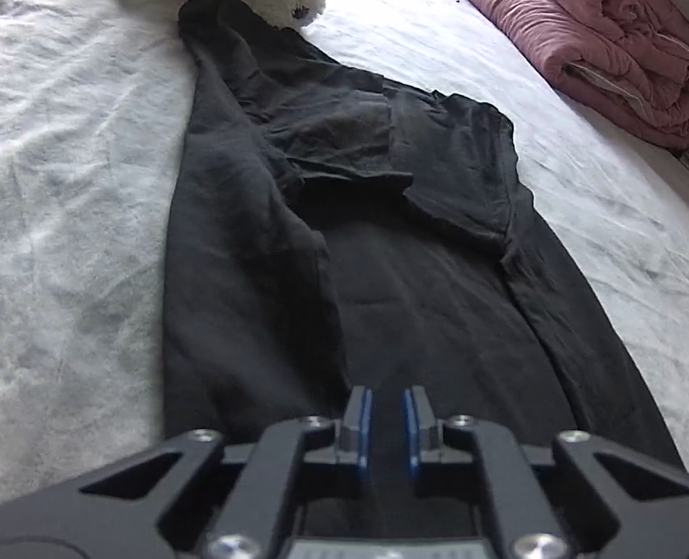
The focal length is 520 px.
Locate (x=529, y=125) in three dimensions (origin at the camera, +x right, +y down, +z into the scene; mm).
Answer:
(219, -185, 573)

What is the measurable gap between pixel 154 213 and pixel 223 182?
40mm

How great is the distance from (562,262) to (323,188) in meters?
0.178

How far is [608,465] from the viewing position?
7.7cm

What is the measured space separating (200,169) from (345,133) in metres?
0.112

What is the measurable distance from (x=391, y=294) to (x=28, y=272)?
0.156 metres

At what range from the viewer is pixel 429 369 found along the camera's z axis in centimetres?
21.7

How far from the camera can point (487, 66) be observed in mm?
703

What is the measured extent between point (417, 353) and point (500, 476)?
0.476 feet

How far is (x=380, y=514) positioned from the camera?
0.515 ft

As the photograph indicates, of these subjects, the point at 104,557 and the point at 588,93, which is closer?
the point at 104,557

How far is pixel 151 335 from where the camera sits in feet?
0.562

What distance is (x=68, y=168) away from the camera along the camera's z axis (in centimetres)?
20.4

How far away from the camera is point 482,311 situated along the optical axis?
10.57 inches

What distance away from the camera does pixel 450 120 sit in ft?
1.402

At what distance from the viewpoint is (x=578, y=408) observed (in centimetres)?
24.1

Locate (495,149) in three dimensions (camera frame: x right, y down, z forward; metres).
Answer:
(0.128, -0.112, 0.421)

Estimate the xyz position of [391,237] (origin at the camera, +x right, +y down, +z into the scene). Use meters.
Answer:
(0.025, -0.022, 0.271)

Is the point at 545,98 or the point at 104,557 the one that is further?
the point at 545,98

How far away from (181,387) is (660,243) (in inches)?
21.27

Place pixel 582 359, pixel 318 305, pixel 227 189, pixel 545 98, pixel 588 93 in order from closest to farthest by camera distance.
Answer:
pixel 318 305 → pixel 227 189 → pixel 582 359 → pixel 545 98 → pixel 588 93

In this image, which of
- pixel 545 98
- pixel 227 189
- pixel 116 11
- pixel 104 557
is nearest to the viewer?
pixel 104 557

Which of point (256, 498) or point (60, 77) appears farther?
point (60, 77)
